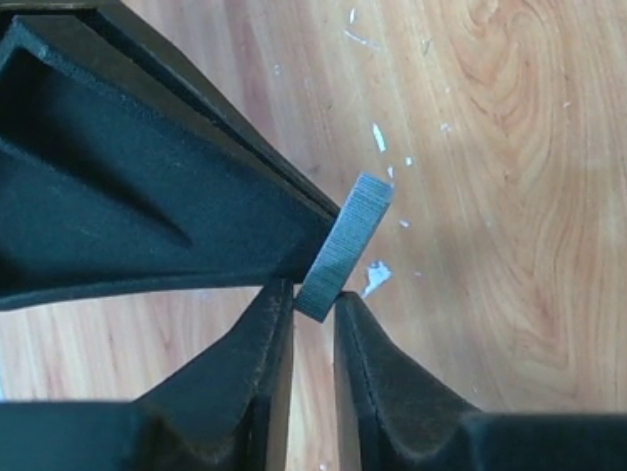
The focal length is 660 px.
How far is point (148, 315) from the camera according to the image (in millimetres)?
328

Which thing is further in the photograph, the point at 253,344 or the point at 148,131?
the point at 148,131

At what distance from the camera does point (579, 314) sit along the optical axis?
0.15 metres

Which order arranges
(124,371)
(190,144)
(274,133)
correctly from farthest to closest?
(124,371) → (274,133) → (190,144)

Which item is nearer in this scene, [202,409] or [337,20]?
[202,409]

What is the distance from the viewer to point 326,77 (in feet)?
0.68

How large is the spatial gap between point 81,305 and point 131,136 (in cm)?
28.9

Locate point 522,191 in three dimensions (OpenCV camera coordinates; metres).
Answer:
(0.051, -0.011, 0.159)

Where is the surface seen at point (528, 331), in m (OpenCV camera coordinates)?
(0.053, 0.024, 0.163)

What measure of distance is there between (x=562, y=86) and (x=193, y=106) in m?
0.08

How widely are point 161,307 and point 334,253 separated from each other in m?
0.20

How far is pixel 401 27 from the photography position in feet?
0.60

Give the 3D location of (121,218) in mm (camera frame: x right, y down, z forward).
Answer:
(-41, -4, 141)

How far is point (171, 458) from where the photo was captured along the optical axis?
42 millimetres

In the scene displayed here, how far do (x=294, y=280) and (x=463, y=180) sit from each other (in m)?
0.06

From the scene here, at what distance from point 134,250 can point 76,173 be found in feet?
0.07

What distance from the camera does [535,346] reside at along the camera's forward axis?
0.531 feet

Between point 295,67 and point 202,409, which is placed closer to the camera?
point 202,409

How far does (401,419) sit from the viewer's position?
7.5 centimetres

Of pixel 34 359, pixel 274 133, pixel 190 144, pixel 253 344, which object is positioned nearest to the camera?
pixel 253 344

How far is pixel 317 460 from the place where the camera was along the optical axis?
23.5cm

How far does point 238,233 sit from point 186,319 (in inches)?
6.53

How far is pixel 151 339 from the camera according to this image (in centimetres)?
32.7
